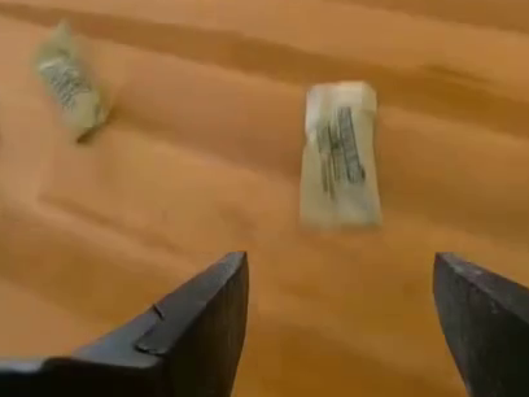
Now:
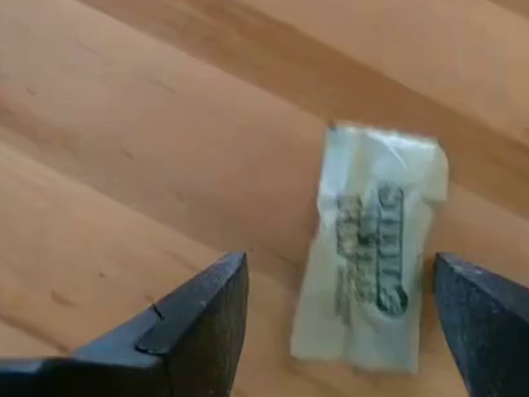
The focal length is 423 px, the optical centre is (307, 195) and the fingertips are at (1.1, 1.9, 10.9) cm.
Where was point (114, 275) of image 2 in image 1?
[198, 195]
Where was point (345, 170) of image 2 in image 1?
[318, 108]
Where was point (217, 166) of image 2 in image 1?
[250, 122]
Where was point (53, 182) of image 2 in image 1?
[164, 150]
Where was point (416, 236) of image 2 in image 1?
[363, 133]
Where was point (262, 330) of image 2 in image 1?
[281, 211]
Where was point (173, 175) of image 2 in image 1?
[228, 132]
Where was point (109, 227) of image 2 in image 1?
[195, 168]
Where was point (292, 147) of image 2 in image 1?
[288, 103]
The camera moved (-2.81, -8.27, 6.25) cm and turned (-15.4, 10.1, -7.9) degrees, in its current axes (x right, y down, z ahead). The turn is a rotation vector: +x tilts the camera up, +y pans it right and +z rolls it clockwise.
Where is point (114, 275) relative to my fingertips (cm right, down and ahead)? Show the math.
Match in image 1: (198, 195)
Lens distortion: small
Corrected for the turn = (198, 195) rotated by (15.4, -10.1, 7.9) degrees = (116, 52)
Parallax in y = 52 - 275 = -223 px
Pixels from centre = 52 - 195 = -143 px
Depth = (focal length × move down - pixels from centre × move ahead) / parallax = (423 × (-8.27) - (-143) × 6.25) / (-223) = (-3498.21 - (-893.75)) / (-223) = -2604.46 / (-223) = 11.7 cm
Right of the camera = (x - centre x) × depth / focal length = (114 - 307) × 11.7 / 423 = -5.3 cm
Down from the camera = (y - centre y) × depth / focal length = (275 - 195) × 11.7 / 423 = 2.2 cm
From the fingertips = (right, down, depth) - fingertips = (-5.3, 2.2, 11.7) - (1.1, 1.9, 10.9) = (-6.4, 0.3, 0.8) cm
If I closed now, would that point be between the fingertips? no
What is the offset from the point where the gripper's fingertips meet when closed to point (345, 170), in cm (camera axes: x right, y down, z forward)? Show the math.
Match in image 1: (318, 108)
Lens distortion: small
Corrected for the turn = (318, 108) rotated by (15.4, -10.1, 7.9) degrees = (262, -25)
Parallax in y = -25 - 170 = -195 px
Pixels from centre = -25 - 195 = -220 px
Depth = (focal length × move down - pixels from centre × move ahead) / parallax = (423 × (-8.27) - (-220) × 6.25) / (-195) = (-3498.21 - (-1375)) / (-195) = -2123.21 / (-195) = 10.9 cm
Right of the camera = (x - centre x) × depth / focal length = (345 - 307) × 10.9 / 423 = 1.0 cm
Down from the camera = (y - centre y) × depth / focal length = (170 - 195) × 10.9 / 423 = -0.6 cm
From the fingertips = (right, down, depth) - fingertips = (1.0, -0.6, 10.9) - (1.1, 1.9, 10.9) = (-0.1, -2.5, 0.0) cm
If I closed now, would that point be between the fingertips? no
